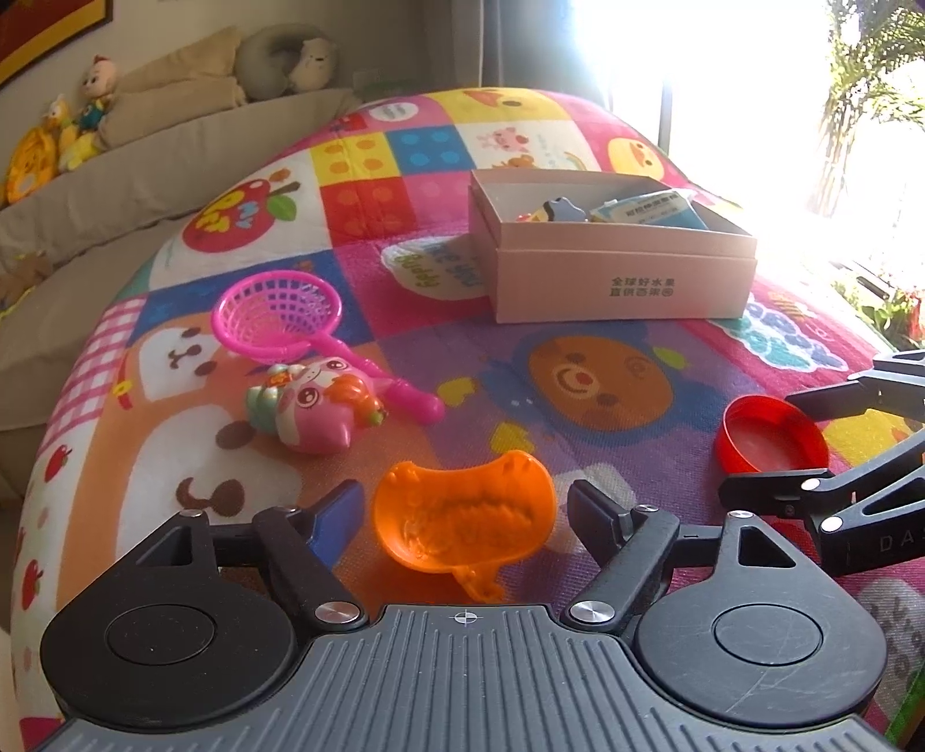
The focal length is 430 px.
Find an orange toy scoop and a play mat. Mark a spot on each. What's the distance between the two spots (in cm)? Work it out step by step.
Orange toy scoop: at (463, 512), depth ≈ 12.7 cm
Play mat: at (636, 475), depth ≈ 17.7 cm
Difference in the image plane ≈ 7.6 cm
Depth difference = 17.7 - 12.7 = 5.0 cm
Straight-line distance = √(difference in the image plane² + depth difference²) = √(7.6² + 5.0²) = 9.1 cm
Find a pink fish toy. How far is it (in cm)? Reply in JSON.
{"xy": [315, 405], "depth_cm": 17.0}
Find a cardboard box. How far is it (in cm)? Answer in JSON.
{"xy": [625, 277], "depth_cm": 25.9}
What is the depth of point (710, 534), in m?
0.085
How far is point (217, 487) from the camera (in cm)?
17.1
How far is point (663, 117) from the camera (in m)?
2.188
